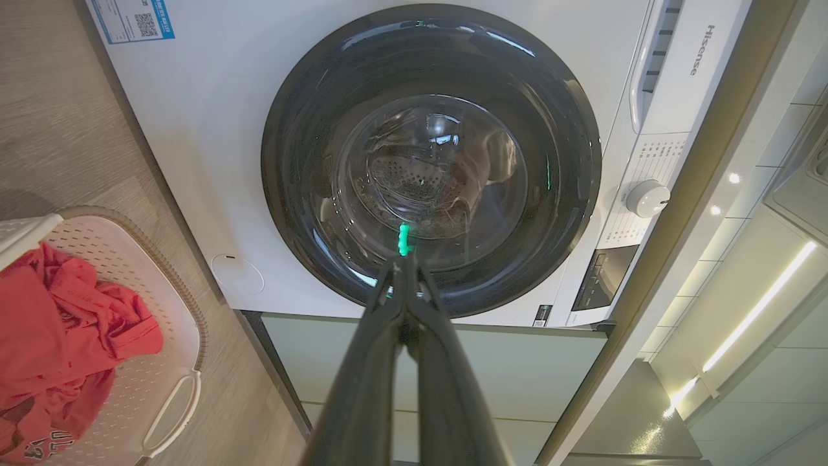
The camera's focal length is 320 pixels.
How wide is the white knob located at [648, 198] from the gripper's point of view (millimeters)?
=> 49 mm or so.
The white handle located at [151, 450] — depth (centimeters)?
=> 36.4 cm.
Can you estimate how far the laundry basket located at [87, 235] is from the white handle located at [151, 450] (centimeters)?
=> Straight line: 26.9 cm.
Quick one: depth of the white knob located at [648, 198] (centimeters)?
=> Looks like 42.2 cm.
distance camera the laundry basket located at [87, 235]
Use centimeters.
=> Looks like 33.7 cm.
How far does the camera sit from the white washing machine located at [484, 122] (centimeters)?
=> 42.1 cm from the camera.
